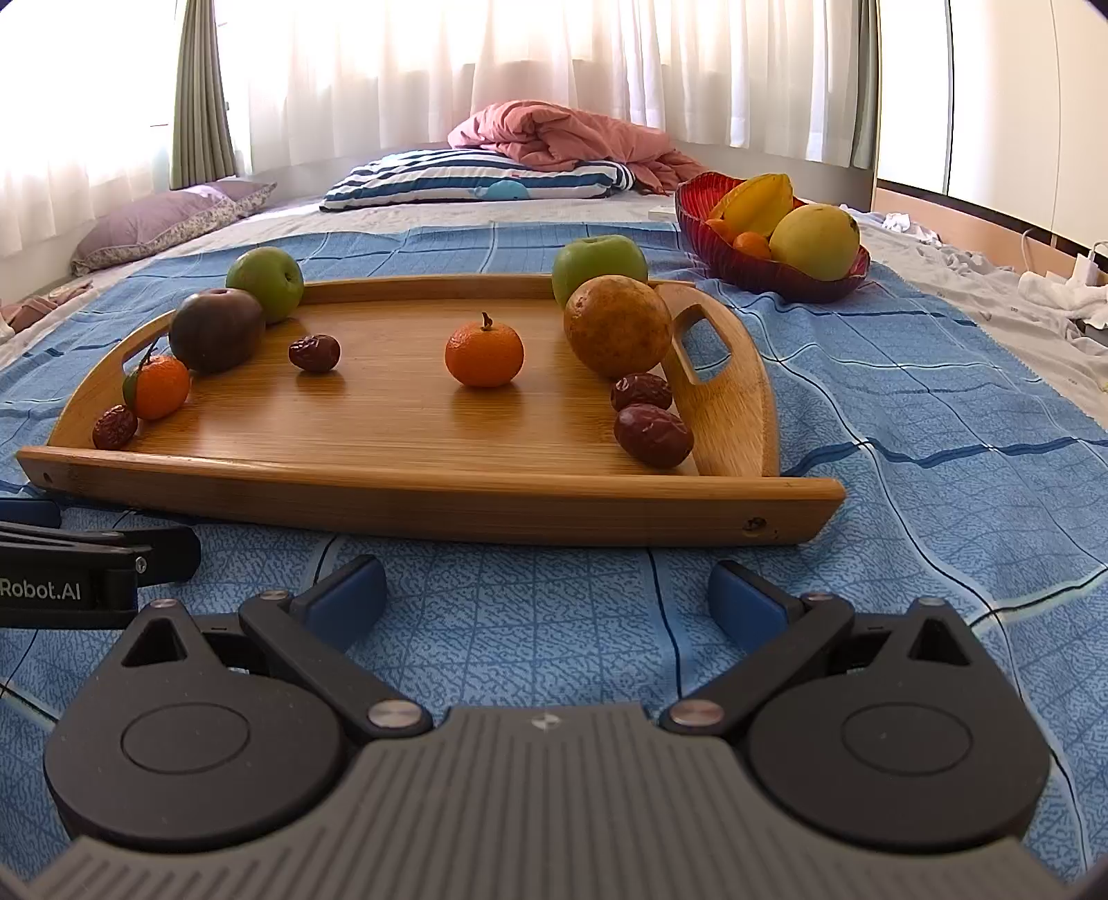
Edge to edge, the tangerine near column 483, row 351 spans 34 mm.
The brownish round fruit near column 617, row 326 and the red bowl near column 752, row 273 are 263 mm apart.
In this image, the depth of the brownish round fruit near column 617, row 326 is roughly 224 mm.
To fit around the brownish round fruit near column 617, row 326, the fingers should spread 50 mm.
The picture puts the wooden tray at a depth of 202 mm.
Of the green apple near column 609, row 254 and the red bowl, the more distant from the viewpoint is the red bowl.
